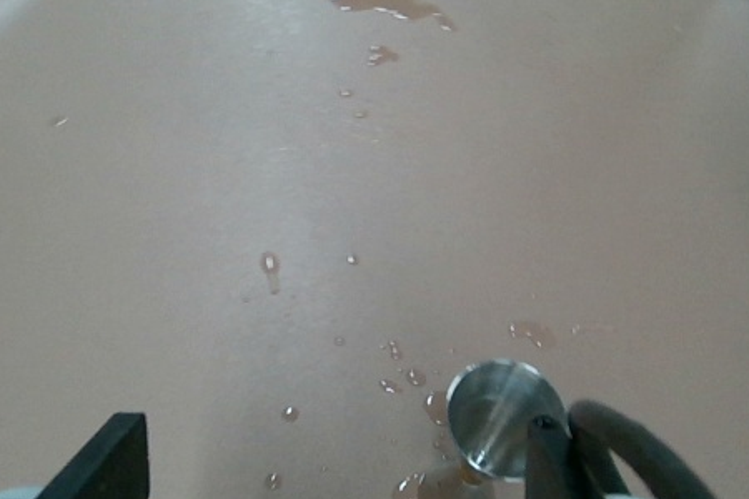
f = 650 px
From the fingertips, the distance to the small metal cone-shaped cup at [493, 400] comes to 11.6 centimeters.
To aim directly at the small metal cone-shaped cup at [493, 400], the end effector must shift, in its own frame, down.
